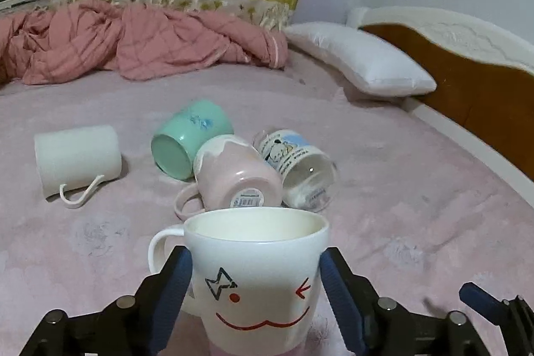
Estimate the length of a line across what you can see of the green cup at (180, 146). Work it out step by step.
Actual size ≈ 11.8 cm
Endpoints: (160, 169), (218, 106)
Size in the image = √((218 − 160)² + (169 − 106)²) = 86 px
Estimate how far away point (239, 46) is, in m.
0.976
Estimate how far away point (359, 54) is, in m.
0.743
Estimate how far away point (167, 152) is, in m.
0.320
